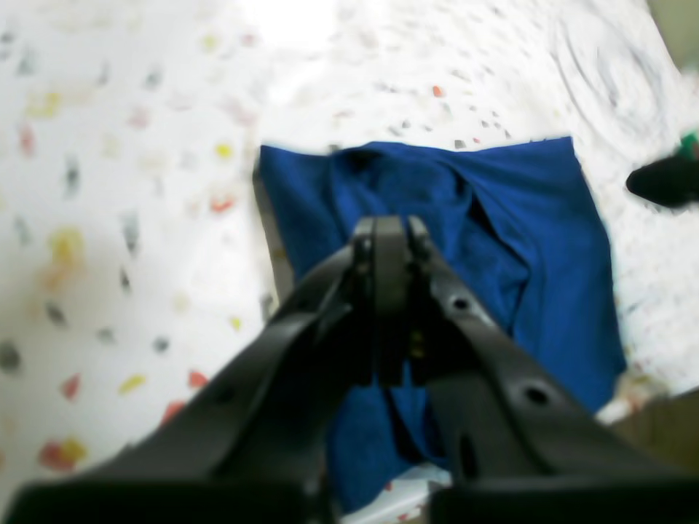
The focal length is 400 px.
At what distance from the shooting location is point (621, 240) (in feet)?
1.10

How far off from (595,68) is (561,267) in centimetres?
25.3

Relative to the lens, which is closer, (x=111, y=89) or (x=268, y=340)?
(x=268, y=340)

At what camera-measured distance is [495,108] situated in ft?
1.03

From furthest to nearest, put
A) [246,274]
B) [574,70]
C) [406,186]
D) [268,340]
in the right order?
[574,70] > [406,186] > [246,274] > [268,340]

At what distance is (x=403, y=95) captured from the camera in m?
0.28

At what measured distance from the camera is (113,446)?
159 mm

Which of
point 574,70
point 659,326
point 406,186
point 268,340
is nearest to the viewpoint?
point 268,340

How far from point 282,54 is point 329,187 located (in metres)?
0.10

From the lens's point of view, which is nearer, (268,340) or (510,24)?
(268,340)

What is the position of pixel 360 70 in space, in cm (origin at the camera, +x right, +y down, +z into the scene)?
(0.8, -13.1, 27.2)

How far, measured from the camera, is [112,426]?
0.529 feet

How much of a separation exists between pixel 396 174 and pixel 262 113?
8.5cm

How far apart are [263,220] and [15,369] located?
0.379 feet

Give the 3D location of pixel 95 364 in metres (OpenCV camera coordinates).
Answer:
(-0.101, 0.041, 0.167)

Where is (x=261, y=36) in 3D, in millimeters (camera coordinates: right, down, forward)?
(-54, -139, 251)

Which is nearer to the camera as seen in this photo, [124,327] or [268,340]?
[268,340]

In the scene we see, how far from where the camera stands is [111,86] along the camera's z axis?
0.686 ft

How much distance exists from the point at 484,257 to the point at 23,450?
0.24 metres

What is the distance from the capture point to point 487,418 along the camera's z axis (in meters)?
0.07

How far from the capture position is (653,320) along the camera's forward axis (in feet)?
1.05

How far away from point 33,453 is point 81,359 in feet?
0.12

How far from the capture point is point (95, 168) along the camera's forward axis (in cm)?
19.3
